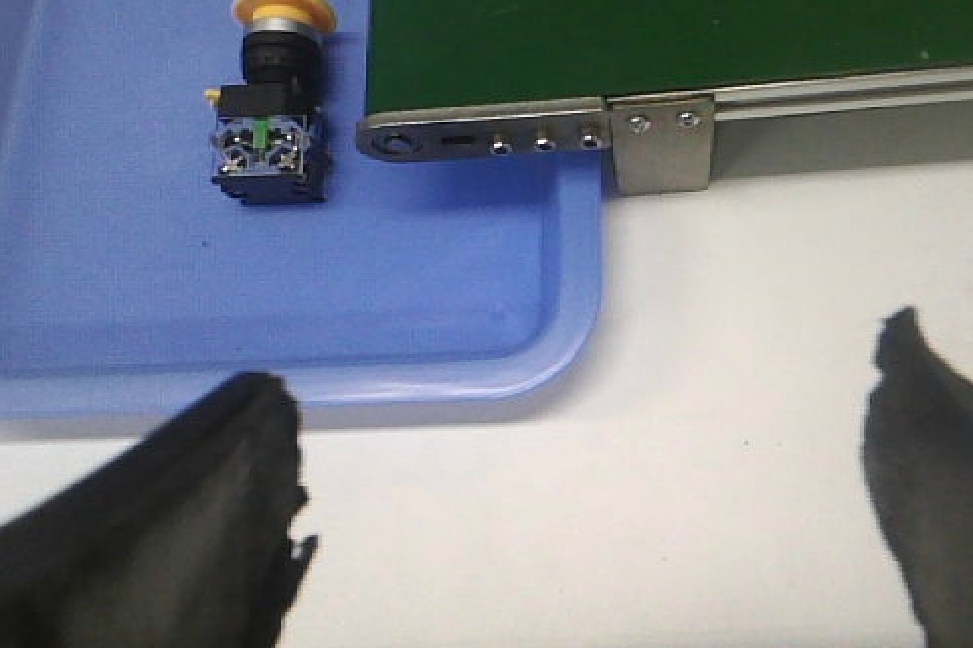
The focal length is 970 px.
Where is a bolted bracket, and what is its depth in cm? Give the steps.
Location: (663, 131)
Opposite edges: (612, 146), (713, 139)
Span in the image = sqrt((713 - 612)^2 + (146 - 139)^2) = 101 px
Physical span: about 3.4 cm
Depth = focal length * physical span / span in the image = 970 * 3.4 / 101 = 32.7 cm
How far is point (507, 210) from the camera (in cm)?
36.0
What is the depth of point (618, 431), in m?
0.328
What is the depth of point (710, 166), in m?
0.361
